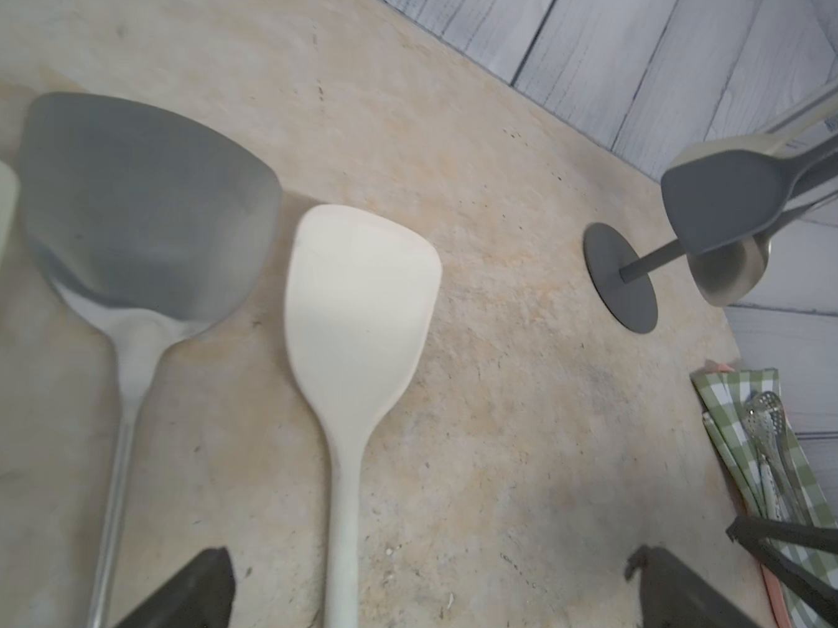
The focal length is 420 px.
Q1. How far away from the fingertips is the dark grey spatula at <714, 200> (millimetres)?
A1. around 415 mm

